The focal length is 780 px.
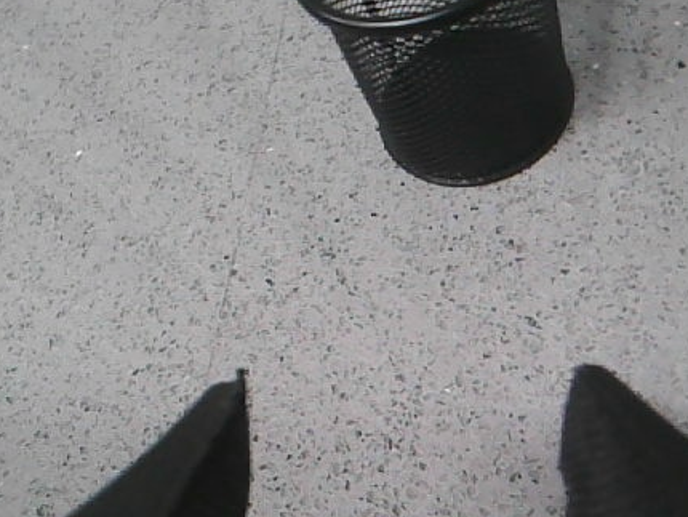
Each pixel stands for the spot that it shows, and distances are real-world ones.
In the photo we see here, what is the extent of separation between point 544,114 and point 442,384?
0.354 ft

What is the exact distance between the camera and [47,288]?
35.4 cm

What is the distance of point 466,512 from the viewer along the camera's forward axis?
0.251 metres

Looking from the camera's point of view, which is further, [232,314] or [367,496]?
[232,314]

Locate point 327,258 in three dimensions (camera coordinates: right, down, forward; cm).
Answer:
(-0.7, 0.0, 31.3)

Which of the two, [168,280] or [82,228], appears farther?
[82,228]

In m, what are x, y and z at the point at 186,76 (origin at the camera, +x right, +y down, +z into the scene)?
(-0.077, -0.090, 0.390)

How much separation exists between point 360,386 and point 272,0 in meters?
0.214

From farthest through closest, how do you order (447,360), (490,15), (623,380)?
(447,360) → (623,380) → (490,15)

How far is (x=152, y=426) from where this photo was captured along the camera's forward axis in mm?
304

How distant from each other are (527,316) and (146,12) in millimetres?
274

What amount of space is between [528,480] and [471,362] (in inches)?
1.73

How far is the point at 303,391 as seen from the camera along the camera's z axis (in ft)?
0.950

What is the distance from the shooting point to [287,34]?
1.250ft

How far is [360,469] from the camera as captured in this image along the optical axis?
0.269m

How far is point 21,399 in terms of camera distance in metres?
0.330

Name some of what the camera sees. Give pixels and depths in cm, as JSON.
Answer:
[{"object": "bucket", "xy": [442, 31], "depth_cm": 23.1}]

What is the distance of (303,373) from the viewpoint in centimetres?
29.3
